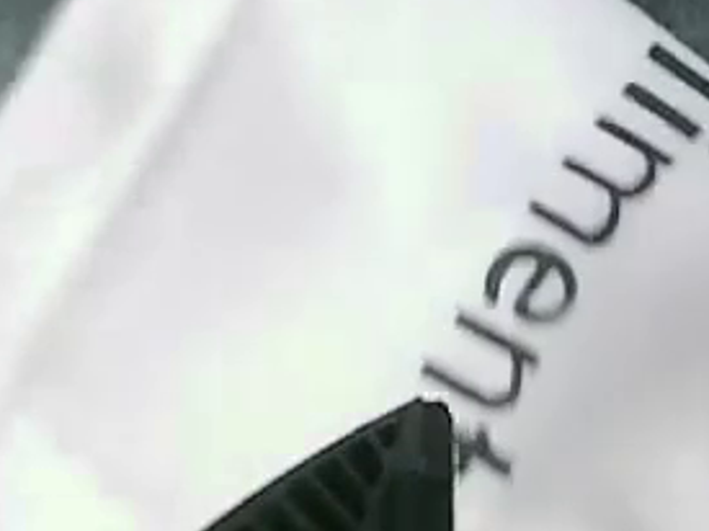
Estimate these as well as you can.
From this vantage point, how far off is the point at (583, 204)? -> 17.2 centimeters.
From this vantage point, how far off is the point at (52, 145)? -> 17.9 centimeters.
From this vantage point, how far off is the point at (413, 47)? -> 17.0 centimeters.
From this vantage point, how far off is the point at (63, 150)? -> 17.9 centimeters.
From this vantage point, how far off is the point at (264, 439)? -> 18.3 centimeters.
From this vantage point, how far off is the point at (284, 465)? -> 18.4 centimeters.
